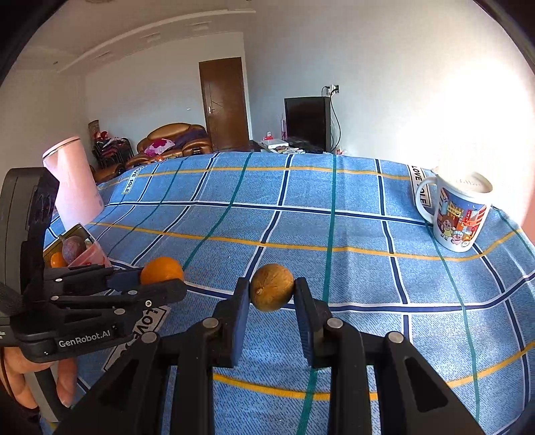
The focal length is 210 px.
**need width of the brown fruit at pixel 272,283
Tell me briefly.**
About 0.9 in.

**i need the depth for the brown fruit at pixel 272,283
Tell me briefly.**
4.3 in from the camera.

